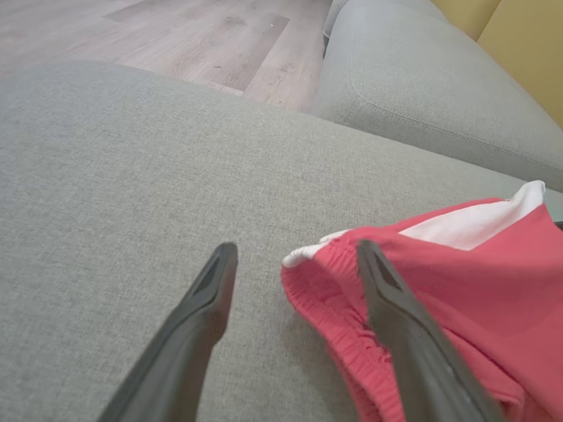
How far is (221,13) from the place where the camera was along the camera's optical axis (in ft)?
6.000

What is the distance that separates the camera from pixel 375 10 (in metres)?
1.044

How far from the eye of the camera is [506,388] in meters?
0.130

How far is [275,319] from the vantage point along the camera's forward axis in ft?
0.565

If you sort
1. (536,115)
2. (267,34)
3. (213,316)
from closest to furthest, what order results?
(213,316)
(536,115)
(267,34)

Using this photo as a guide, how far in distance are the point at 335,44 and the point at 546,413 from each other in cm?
103.6

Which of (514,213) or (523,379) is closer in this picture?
(523,379)

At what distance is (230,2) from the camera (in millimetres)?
2047

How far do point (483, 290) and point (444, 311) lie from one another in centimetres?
2.4

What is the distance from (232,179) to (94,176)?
0.097 metres

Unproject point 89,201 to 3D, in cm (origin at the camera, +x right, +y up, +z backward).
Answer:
(-12.6, 0.6, -20.7)

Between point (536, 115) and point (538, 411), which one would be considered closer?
point (538, 411)

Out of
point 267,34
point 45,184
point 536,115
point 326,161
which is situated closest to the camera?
point 45,184

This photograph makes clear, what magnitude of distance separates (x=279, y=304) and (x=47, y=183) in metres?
0.177

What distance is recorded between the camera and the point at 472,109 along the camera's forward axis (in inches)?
23.08

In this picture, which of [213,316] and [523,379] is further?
[523,379]

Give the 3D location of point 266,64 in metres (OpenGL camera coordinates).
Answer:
(-0.065, 0.672, -1.446)

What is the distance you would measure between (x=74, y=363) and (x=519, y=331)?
0.724 ft

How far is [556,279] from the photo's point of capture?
0.154 m

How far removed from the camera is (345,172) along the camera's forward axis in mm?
288

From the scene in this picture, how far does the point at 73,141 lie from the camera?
0.249m

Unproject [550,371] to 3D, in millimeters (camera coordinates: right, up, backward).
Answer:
(133, -79, -138)

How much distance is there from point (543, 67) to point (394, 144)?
90.1 centimetres
